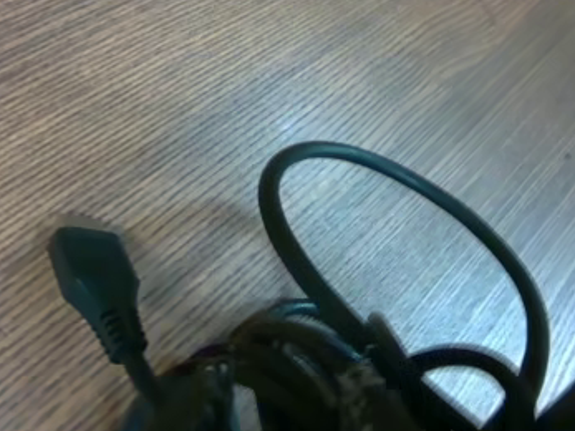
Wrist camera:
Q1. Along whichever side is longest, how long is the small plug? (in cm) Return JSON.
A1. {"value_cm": 4.1}

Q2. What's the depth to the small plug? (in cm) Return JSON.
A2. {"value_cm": 15.0}

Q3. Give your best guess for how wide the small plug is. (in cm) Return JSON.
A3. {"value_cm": 1.8}

